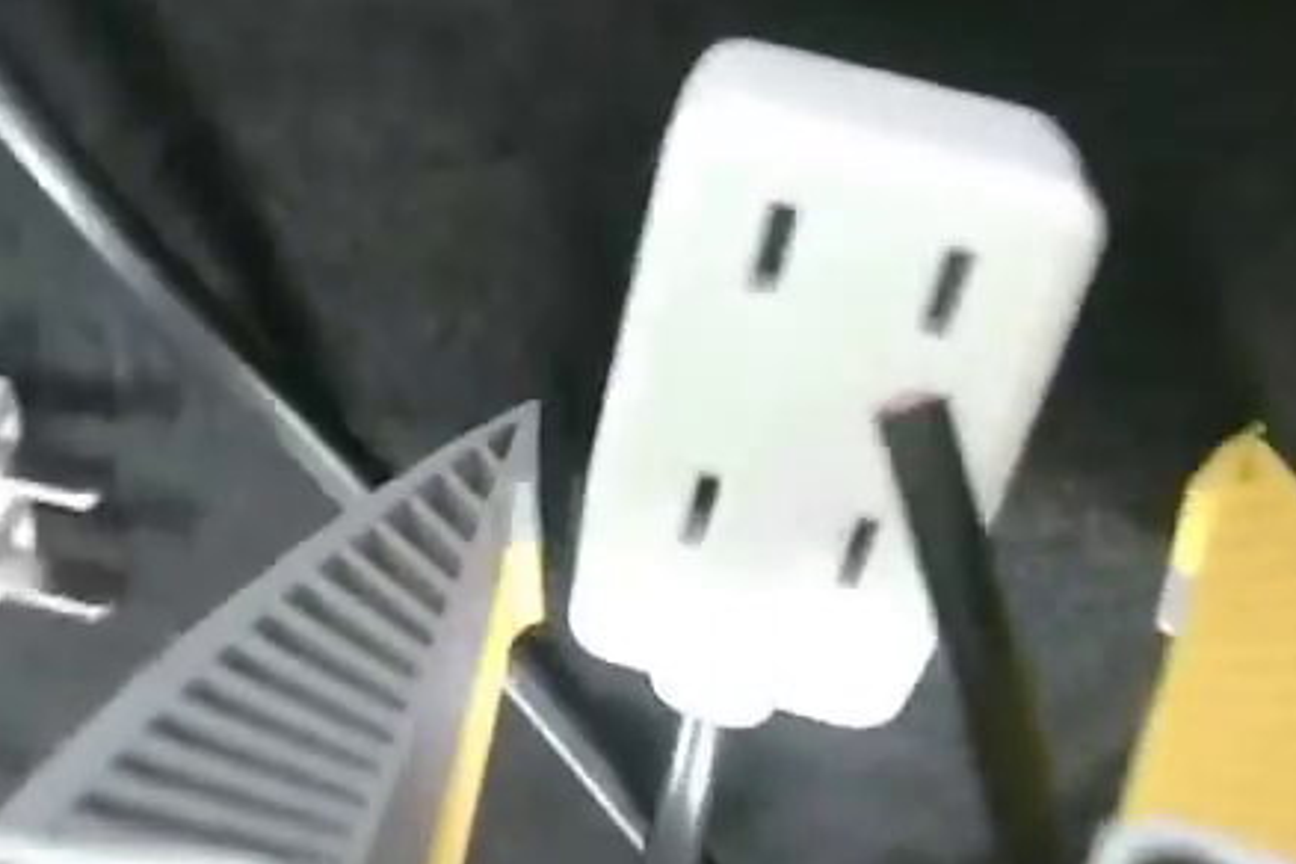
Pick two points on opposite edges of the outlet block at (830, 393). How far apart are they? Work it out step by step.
True size ~ 5.2 cm
Opposite edges: (746, 726), (910, 81)
Size in the image = sqrt((910 - 746)**2 + (726 - 81)**2) = 666 px
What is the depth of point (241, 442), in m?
0.13
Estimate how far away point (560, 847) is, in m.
0.14
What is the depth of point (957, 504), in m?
0.09
